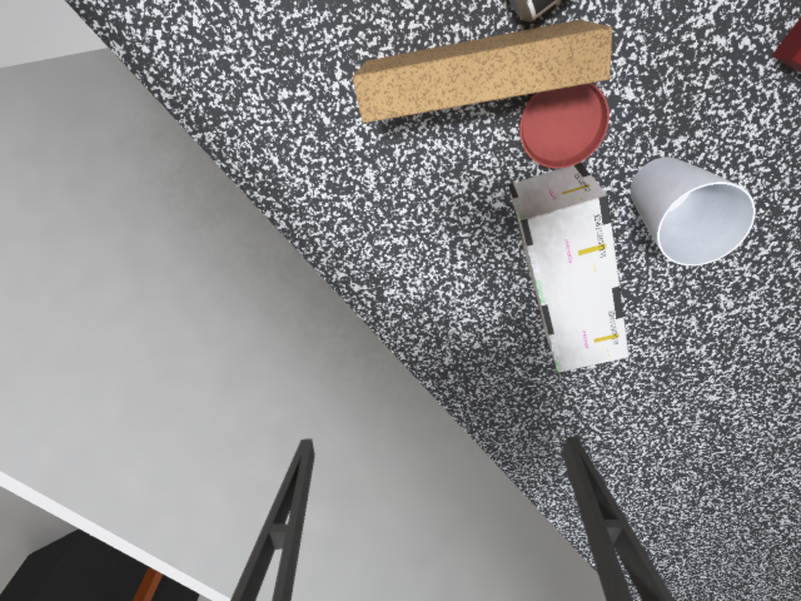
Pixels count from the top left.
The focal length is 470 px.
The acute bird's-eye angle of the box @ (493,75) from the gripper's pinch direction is 11°.
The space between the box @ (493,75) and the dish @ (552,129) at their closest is 0.6cm.
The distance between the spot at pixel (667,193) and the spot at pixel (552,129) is 10.4cm.
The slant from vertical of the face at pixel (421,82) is 90°.
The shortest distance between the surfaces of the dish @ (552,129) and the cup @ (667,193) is 4.7cm.
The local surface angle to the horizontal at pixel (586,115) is 0°.
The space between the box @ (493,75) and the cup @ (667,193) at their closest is 9.8cm.
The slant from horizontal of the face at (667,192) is 85°.
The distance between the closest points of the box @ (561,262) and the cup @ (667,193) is 2.9cm.
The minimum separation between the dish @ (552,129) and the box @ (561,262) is 0.4cm.
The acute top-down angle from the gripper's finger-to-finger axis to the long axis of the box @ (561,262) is 70°.
